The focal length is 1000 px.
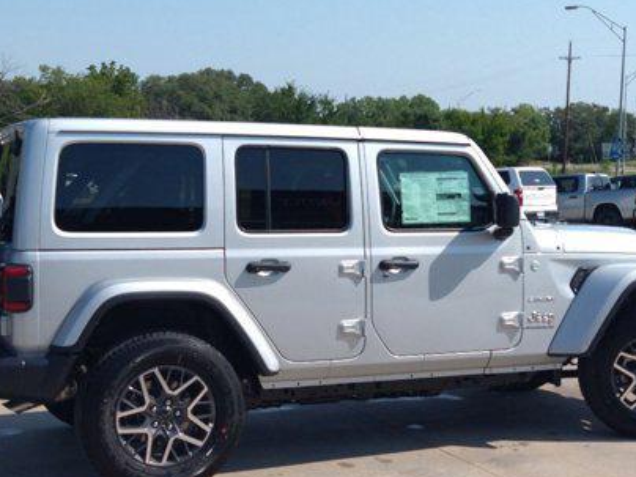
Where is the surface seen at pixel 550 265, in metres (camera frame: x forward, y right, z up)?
(6.30, 1.46, -0.17)

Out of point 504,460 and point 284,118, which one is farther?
point 284,118

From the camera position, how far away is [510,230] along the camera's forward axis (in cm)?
612

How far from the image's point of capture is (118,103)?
5494 centimetres

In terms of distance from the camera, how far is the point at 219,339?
5.69 metres

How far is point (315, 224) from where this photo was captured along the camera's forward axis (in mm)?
5768

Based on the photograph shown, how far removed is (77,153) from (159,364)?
1.20 m

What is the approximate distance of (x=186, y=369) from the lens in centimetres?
532

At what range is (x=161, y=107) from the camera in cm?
6743

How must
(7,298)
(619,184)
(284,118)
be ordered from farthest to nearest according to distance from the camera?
(284,118) → (619,184) → (7,298)

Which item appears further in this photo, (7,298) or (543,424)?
(543,424)

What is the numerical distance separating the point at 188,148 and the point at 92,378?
1.35 meters

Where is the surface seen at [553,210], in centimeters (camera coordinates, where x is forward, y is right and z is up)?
(2792, 657, 79)

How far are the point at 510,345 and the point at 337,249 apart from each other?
4.27 feet

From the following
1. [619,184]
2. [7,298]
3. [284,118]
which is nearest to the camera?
[7,298]

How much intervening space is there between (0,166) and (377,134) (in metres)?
2.30

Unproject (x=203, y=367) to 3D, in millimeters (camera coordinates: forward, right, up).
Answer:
(5325, -612, -692)

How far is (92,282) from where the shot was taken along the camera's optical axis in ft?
17.0

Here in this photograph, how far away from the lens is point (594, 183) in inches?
1270

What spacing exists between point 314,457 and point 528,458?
1.31 metres

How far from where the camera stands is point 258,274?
18.2 ft

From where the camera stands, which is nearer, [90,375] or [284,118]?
[90,375]

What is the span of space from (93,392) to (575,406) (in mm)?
3899
